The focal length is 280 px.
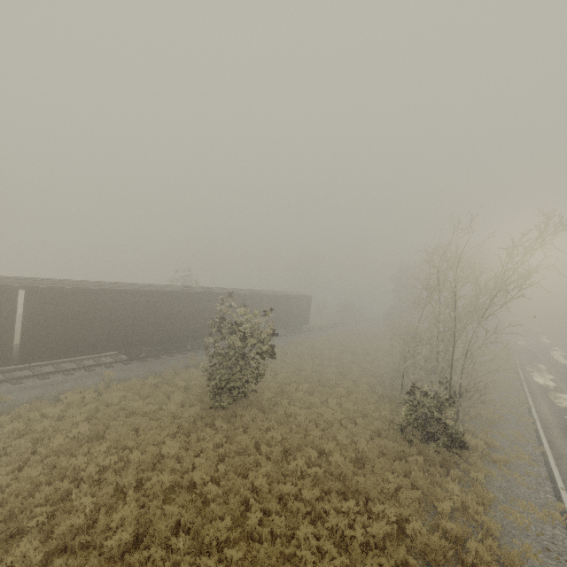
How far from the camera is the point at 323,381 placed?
1973 cm

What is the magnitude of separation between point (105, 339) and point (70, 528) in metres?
10.8

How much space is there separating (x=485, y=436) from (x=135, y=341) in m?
20.0

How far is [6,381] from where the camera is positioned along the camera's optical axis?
13531mm

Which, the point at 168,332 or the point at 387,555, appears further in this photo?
the point at 168,332

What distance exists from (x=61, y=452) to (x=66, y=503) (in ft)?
8.51

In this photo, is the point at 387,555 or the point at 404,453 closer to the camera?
the point at 387,555

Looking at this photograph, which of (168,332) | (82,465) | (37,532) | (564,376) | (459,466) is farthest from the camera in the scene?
(564,376)

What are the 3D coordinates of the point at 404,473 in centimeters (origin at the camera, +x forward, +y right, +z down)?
(1074, 458, 720)

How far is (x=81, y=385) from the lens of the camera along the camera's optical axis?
14.5 metres

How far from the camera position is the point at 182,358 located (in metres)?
20.5

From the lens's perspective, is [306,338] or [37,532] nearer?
[37,532]

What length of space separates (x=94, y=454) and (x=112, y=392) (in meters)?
5.80

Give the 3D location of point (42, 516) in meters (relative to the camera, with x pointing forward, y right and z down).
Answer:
(7.20, -6.13, 5.93)

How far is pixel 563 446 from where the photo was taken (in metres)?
13.6

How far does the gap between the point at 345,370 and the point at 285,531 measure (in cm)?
1420

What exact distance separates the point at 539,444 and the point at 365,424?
8.68 metres

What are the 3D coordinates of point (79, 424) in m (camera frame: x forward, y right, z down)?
(11.19, -8.06, 5.58)

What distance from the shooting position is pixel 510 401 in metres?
19.8

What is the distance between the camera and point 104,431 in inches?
456

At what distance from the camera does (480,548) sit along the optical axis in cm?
716

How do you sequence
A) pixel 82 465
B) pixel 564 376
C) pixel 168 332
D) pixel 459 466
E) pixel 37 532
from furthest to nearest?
pixel 564 376 > pixel 168 332 > pixel 459 466 > pixel 82 465 > pixel 37 532
